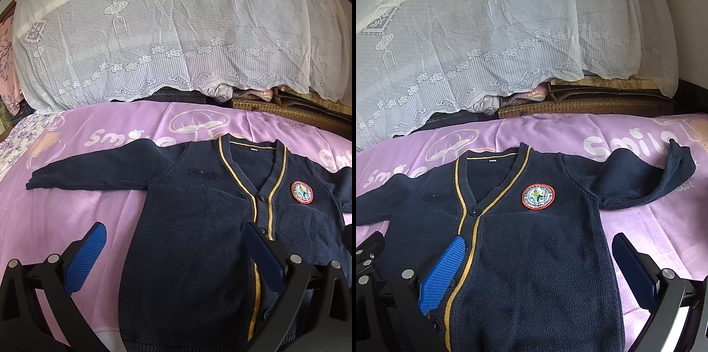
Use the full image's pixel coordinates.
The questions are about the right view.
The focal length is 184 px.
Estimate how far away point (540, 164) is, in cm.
34.4
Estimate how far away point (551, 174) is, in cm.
31.9
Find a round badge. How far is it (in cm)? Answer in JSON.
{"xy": [538, 196], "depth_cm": 28.3}
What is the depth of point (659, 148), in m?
0.34
